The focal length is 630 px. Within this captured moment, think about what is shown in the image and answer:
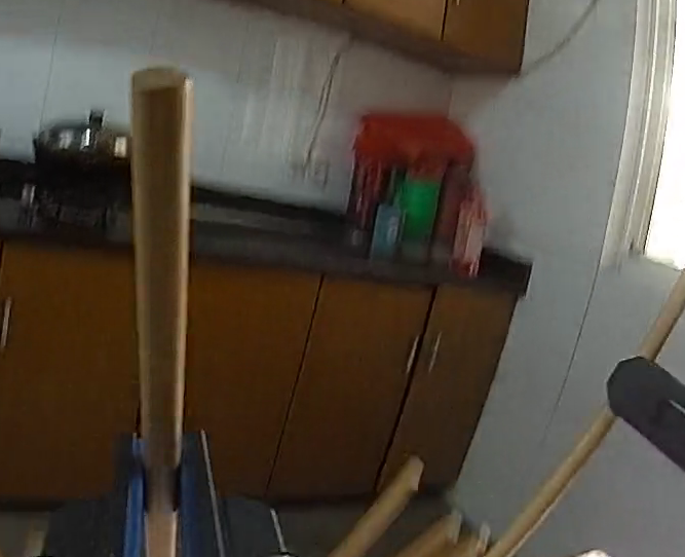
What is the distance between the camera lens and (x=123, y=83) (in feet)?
5.87

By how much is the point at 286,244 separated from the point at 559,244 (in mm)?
876

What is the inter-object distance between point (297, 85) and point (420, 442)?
1243mm

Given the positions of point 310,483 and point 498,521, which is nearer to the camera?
point 310,483

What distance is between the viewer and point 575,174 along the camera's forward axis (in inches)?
75.06

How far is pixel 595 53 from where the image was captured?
6.034 feet

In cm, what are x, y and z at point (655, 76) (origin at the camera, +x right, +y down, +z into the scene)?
(101.3, -60.3, 172.4)

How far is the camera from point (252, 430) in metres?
1.65

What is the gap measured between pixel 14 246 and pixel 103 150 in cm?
35.3

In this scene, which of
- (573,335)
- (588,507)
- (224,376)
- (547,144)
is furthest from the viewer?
(547,144)

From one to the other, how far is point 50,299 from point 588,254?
1.52 m

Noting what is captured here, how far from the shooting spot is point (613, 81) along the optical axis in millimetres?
1783

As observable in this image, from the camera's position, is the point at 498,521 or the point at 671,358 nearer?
the point at 671,358

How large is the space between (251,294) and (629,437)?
1.14 m

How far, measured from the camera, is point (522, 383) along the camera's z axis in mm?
1992

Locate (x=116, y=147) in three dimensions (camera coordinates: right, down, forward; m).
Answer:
(-0.548, -0.330, 1.468)

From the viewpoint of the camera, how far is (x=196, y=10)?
1.85 m

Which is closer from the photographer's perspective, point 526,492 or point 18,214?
point 18,214

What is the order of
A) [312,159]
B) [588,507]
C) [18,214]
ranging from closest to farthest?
1. [18,214]
2. [588,507]
3. [312,159]

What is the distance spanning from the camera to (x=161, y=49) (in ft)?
5.99

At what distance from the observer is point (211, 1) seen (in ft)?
6.14

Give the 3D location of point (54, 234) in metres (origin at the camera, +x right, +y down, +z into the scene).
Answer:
(-0.615, -0.099, 1.258)

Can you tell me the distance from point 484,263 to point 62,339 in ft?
4.47
